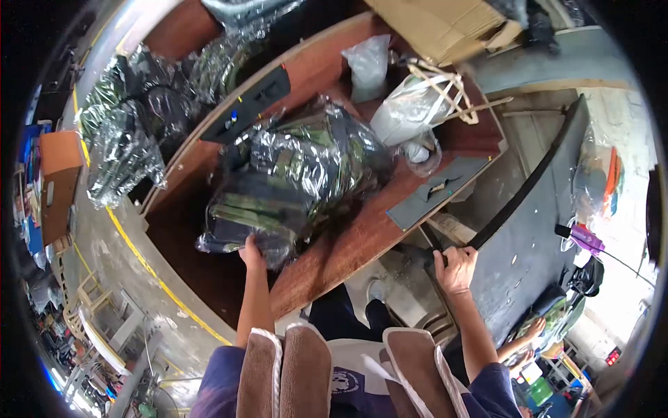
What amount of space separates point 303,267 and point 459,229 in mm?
632

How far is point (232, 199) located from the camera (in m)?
0.746

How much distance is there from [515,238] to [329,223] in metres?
0.814

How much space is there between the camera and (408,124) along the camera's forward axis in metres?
0.696

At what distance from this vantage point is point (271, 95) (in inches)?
21.97

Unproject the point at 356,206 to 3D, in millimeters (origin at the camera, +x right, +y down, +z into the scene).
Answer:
(90, -60, 1043)

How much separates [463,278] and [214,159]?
952 mm

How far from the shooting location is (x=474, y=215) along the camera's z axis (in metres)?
1.319

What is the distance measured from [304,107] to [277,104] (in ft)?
0.803

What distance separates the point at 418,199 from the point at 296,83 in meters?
0.585

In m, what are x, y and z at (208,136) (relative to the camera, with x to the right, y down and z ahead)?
(-0.392, -0.249, 0.528)

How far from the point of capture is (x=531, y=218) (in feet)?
1.477

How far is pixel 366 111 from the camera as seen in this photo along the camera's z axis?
107.7 centimetres

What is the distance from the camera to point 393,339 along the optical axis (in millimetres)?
234

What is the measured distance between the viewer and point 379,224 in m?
0.766

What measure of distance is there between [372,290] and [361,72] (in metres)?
1.256

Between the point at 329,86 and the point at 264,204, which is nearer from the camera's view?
the point at 264,204

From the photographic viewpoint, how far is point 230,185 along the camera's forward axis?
78.8 centimetres

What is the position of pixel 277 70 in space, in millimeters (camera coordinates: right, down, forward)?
(-163, -402, 459)
